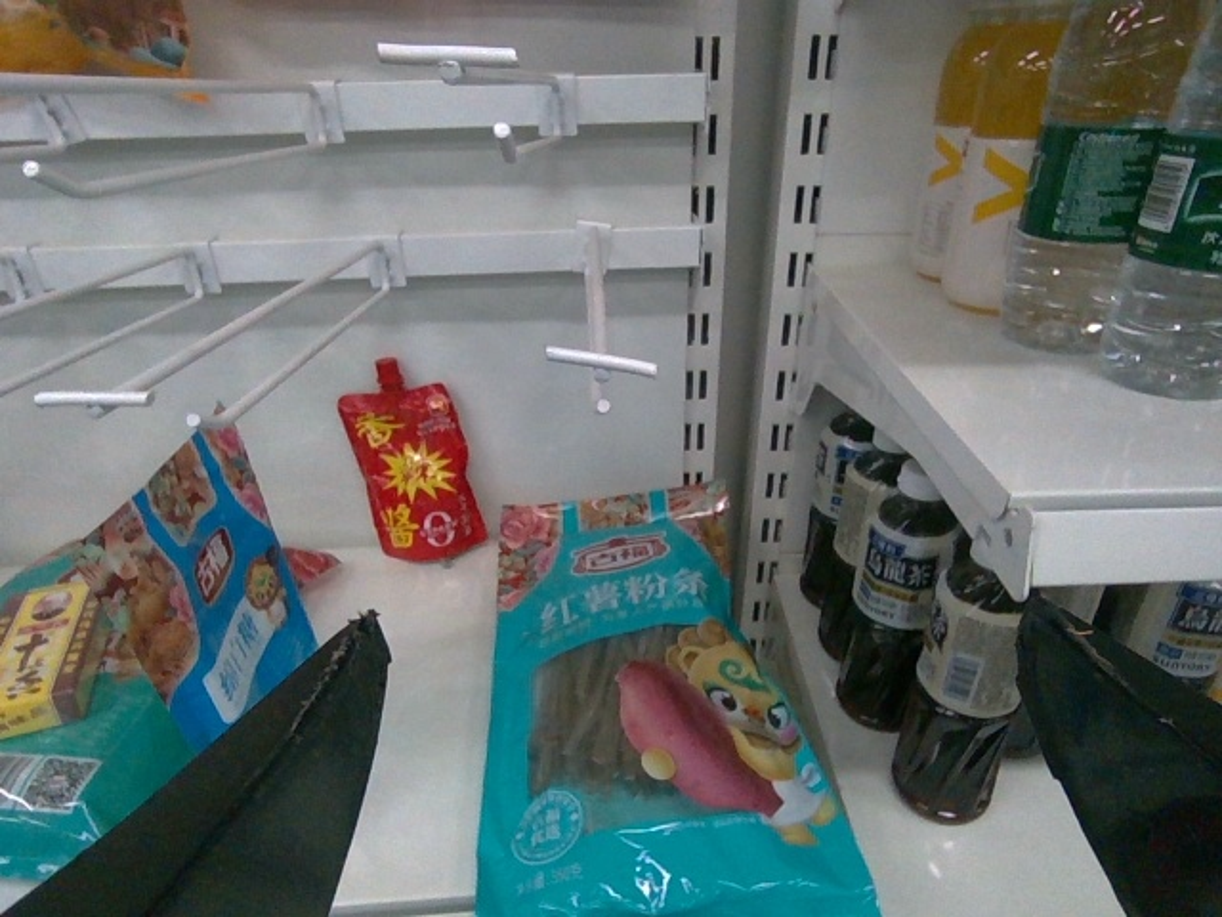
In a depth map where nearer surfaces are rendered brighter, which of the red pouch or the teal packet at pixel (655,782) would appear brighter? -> the teal packet
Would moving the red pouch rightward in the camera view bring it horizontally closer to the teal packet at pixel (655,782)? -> yes
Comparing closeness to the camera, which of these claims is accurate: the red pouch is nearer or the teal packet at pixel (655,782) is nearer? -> the teal packet is nearer
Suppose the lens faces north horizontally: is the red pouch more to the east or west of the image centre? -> west
